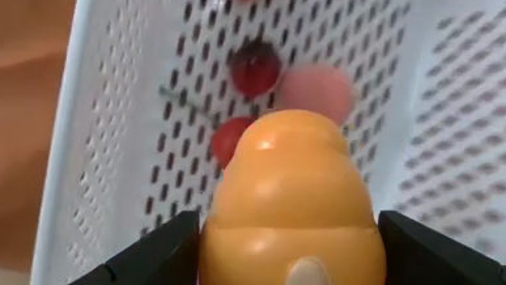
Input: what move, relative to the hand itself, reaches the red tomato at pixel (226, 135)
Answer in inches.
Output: 0.9 left, 0.1 up and 3.1 forward
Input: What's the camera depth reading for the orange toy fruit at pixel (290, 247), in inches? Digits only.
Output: 3.3
